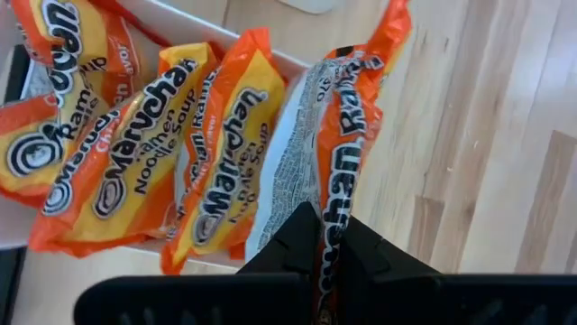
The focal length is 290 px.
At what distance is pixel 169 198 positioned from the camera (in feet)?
0.552

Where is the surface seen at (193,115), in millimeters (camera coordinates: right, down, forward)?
(-54, -28, 161)

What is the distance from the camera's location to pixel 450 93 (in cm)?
29.6

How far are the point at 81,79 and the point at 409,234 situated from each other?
298 mm

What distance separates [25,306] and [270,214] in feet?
0.769

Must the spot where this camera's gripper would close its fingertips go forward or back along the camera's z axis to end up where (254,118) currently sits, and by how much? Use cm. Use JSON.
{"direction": "forward", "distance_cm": 5.0}

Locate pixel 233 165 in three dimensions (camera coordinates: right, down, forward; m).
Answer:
(-0.031, 0.000, 0.157)

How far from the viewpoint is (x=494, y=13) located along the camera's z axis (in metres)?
0.301

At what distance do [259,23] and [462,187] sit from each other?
0.264 m

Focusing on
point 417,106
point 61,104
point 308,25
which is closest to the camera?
point 61,104

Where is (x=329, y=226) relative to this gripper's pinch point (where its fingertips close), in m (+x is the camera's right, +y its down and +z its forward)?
(0.000, -0.003, -0.032)

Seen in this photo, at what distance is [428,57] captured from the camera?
285mm

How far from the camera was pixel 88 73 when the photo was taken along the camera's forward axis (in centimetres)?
14.0

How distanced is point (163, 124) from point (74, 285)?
0.171 metres

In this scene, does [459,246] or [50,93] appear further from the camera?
[459,246]

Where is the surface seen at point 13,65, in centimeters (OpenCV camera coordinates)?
(-18.5, -6.6, 19.2)

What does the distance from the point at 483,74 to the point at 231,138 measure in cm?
29.0

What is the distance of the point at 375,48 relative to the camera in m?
0.097

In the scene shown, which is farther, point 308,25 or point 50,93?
point 308,25

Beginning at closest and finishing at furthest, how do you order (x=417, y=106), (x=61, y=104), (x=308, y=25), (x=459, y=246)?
(x=61, y=104) → (x=308, y=25) → (x=417, y=106) → (x=459, y=246)

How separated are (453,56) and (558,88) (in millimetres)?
153

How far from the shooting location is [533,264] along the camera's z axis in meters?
0.353

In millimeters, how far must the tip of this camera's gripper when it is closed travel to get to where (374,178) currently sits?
188

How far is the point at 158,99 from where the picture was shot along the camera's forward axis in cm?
14.4

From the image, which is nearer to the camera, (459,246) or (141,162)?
(141,162)

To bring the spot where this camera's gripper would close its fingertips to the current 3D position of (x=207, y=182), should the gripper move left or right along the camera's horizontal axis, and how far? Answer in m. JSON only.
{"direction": "left", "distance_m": 0.053}

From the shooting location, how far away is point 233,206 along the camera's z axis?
0.521ft
